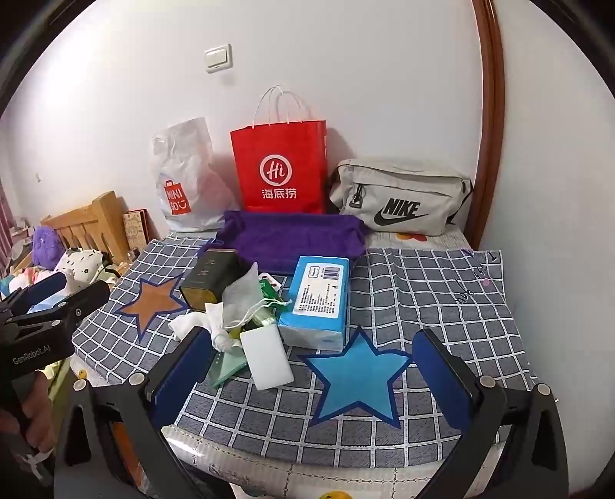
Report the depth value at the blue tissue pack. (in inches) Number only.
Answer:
12.4
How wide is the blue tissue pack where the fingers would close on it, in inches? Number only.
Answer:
3.1
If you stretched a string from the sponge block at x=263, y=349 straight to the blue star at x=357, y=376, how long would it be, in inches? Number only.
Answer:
5.2
